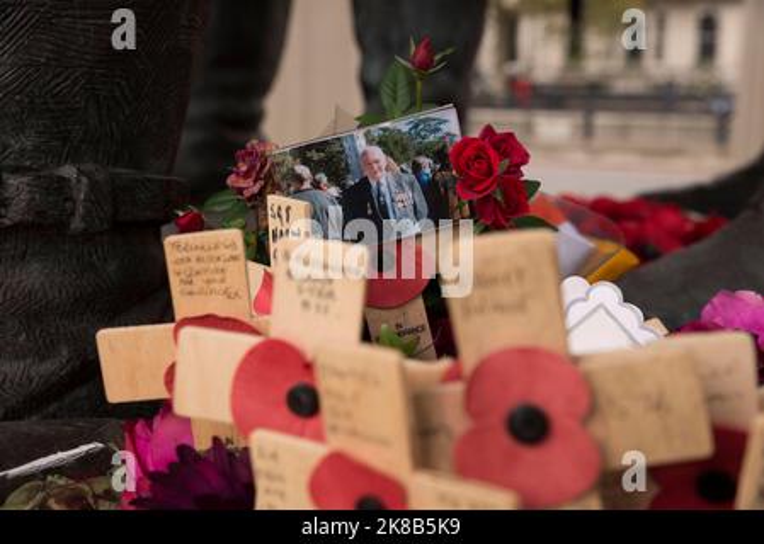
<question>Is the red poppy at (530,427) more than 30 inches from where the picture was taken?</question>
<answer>no</answer>
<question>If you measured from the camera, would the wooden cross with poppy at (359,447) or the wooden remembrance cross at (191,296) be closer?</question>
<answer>the wooden cross with poppy</answer>
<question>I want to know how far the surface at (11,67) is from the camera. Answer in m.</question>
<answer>~0.751 meters</answer>
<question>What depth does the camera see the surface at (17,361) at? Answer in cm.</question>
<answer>~79.7 centimeters</answer>
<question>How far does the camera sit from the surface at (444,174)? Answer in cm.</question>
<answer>~74.8 centimeters</answer>
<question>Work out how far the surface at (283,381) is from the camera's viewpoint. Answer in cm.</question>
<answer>~56.2 centimeters</answer>
